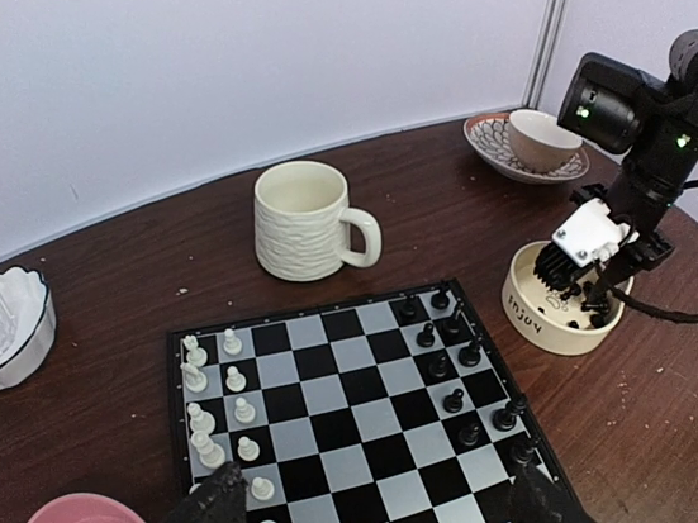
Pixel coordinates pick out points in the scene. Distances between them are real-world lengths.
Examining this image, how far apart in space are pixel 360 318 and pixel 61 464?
29.8cm

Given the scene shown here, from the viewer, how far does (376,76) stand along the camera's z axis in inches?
24.61

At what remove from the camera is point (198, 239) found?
0.472 meters

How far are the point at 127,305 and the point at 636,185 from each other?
19.21 inches

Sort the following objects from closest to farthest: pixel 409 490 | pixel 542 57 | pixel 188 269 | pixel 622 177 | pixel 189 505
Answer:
pixel 189 505 → pixel 409 490 → pixel 622 177 → pixel 188 269 → pixel 542 57

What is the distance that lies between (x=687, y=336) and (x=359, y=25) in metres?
0.598

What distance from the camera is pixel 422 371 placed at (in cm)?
34.2

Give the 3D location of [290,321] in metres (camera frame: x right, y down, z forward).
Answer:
(-0.052, 0.053, 0.375)

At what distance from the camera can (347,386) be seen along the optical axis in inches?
13.00

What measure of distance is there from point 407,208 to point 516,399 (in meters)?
0.293

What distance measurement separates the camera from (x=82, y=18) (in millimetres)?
361

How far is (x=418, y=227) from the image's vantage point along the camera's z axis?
50.1cm

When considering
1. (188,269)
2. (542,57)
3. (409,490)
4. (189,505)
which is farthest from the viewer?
(542,57)

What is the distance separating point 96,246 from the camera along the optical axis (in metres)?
0.461

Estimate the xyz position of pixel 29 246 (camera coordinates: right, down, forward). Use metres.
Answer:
(-0.433, -0.022, 0.469)

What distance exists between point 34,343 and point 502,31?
2.792ft

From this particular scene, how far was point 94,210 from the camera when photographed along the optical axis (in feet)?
1.676

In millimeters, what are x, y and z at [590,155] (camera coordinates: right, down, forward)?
(440, -197, 676)

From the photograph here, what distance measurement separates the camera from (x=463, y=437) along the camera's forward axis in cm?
29.3

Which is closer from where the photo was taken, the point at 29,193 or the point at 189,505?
the point at 189,505

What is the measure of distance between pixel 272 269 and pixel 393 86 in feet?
1.305

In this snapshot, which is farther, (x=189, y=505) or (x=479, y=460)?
(x=479, y=460)

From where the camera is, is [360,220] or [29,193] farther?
[29,193]
